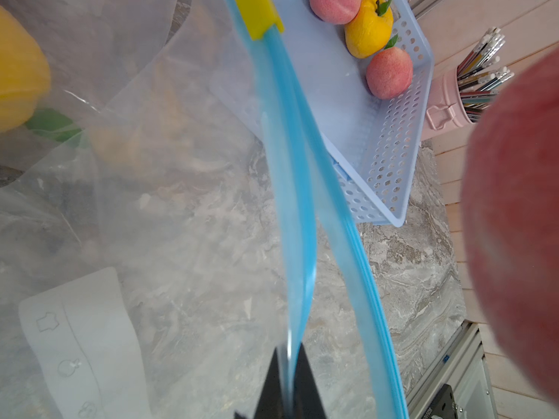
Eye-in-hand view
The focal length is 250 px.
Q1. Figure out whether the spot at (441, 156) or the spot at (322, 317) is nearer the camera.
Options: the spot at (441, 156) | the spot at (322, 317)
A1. the spot at (322, 317)

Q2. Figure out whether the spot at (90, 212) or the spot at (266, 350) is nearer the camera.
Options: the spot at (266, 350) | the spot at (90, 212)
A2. the spot at (90, 212)

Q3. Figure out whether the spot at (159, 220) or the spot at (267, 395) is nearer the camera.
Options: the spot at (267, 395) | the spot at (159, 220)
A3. the spot at (267, 395)

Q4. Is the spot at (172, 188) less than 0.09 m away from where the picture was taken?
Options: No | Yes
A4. No

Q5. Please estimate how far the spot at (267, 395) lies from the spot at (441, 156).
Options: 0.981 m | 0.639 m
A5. 0.639 m

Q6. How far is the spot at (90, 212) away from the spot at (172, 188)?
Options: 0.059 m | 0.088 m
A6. 0.059 m

